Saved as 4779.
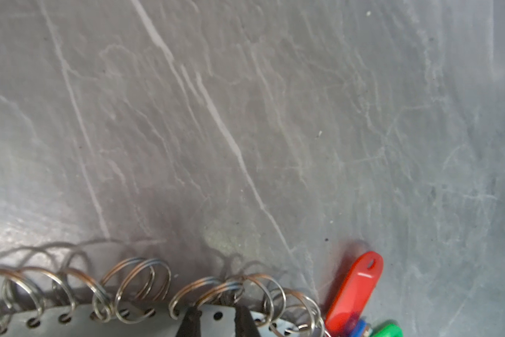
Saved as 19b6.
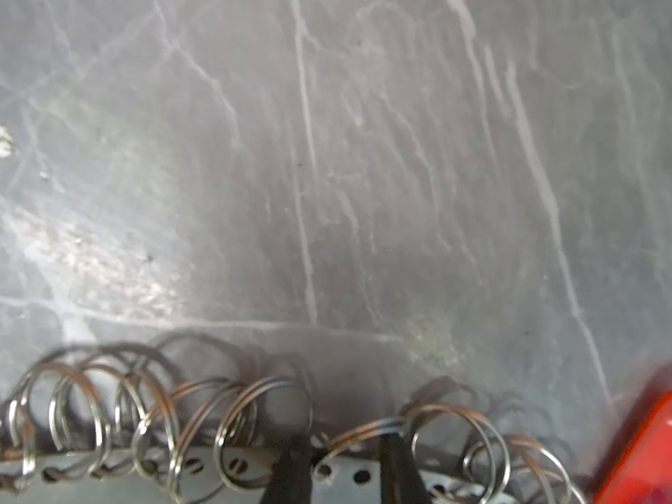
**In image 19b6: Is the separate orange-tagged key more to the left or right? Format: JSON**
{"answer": "right"}

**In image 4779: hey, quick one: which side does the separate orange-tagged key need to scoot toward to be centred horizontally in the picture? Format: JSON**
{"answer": "left"}

